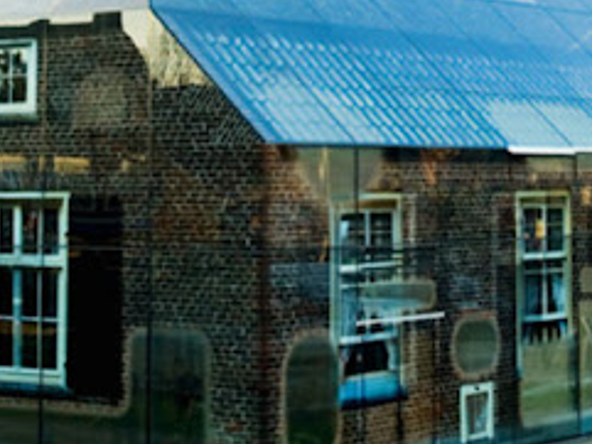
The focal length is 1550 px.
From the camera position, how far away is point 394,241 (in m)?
20.1

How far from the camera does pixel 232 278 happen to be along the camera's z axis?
18.6 m

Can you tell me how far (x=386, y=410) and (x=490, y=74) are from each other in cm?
596

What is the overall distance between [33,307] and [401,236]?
16.1 ft

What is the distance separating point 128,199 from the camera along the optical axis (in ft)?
64.0

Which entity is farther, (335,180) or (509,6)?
(509,6)

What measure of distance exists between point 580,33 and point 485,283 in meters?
7.11

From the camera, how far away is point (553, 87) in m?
24.4

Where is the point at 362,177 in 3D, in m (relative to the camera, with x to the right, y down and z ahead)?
(0.84, -0.56, 19.58)

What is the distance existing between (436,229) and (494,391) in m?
2.69

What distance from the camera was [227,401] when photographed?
733 inches

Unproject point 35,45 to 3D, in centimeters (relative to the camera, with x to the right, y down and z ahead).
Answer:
(-346, -235, 2053)

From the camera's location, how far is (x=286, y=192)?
18.7 meters

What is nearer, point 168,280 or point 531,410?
point 168,280

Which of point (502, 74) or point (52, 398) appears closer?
point (52, 398)

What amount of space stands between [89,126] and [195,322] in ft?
9.90

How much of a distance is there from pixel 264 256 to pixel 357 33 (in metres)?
4.79

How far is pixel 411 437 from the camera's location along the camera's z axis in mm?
20454

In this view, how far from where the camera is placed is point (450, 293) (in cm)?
2110

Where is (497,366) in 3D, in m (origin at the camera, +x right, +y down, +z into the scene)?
(2.85, 2.04, 21.93)

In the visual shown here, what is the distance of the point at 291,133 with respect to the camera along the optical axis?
18.5m
